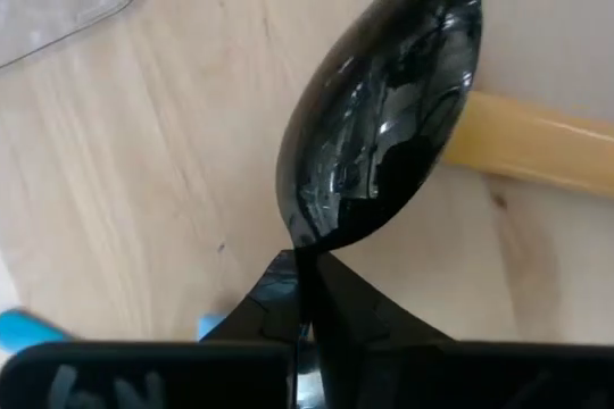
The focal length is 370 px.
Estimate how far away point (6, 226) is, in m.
0.16
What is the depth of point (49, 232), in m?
0.15
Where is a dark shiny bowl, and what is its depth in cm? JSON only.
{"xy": [382, 125], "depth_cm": 8.5}
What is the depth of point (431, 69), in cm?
8.0
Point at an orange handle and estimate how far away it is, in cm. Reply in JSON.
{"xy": [547, 143], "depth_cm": 9.7}
